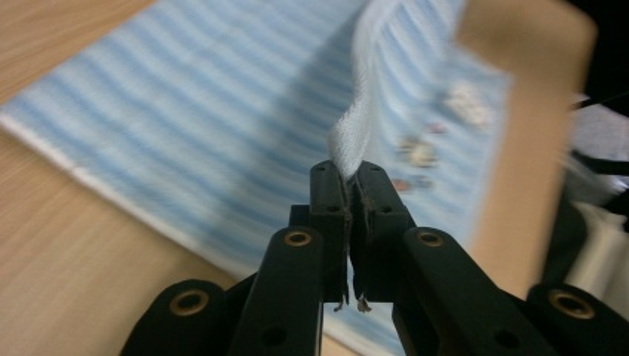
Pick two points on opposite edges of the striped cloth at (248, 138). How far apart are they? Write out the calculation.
Real size ≈ 31.6 cm
Endpoints: (21, 138), (499, 138)
Size in the image = 499 - 21 = 478 px
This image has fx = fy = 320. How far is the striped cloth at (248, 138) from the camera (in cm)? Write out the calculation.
Depth = focal length × real size / size in the image = 320 × 31.6 / 478 = 21.2 cm
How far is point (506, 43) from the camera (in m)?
0.317
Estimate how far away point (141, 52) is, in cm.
21.0
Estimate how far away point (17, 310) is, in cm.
14.1
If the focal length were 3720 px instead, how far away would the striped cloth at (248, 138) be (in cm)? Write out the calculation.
Depth = focal length × real size / size in the image = 3720 × 31.6 / 478 = 245.9 cm
